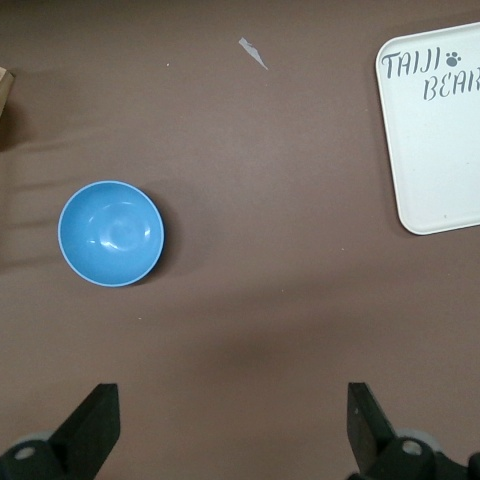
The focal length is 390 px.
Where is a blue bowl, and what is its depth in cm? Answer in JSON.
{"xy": [112, 233], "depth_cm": 52.4}
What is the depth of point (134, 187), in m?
0.484
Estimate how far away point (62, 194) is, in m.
0.532
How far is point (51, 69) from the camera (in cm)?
52.0
